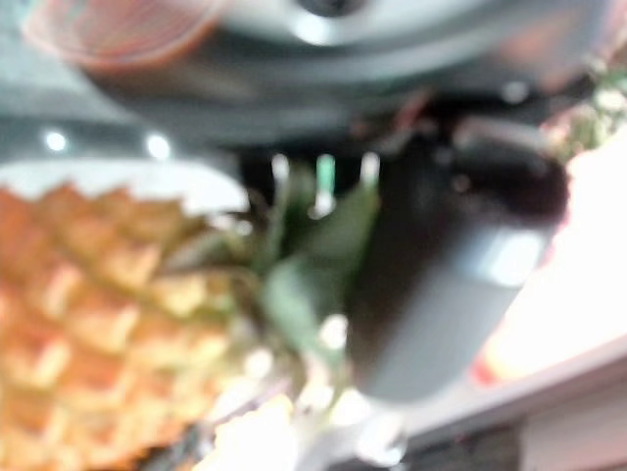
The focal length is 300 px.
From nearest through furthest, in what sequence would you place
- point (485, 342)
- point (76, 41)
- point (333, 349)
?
point (76, 41) → point (485, 342) → point (333, 349)

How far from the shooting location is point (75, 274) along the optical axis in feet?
0.279

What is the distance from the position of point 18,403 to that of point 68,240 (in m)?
0.046

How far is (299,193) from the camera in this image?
10.1 centimetres

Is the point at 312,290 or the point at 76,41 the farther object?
the point at 312,290

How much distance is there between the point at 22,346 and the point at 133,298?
0.028 meters

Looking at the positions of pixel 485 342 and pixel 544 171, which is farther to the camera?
pixel 485 342

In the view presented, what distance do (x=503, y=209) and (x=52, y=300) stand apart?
0.111 m

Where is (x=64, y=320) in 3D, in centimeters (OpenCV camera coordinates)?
(-7.3, 2.0, 8.2)

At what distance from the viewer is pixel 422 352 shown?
68mm

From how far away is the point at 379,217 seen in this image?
7.0 cm

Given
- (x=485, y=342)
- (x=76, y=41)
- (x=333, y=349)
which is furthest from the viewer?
(x=333, y=349)

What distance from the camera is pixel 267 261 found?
0.098m

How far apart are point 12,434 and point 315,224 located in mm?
103

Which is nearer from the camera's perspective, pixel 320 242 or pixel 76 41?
pixel 76 41

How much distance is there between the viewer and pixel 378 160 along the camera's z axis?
0.264 feet

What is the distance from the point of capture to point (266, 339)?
0.317 ft

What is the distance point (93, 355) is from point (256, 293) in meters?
0.047

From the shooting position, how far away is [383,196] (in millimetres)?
69

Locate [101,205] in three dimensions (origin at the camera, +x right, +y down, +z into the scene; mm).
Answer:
(-73, -14, 96)

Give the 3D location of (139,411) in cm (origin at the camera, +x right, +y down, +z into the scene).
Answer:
(-5.7, 5.0, 9.1)

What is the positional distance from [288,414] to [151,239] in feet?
0.242

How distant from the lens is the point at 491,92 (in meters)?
0.049
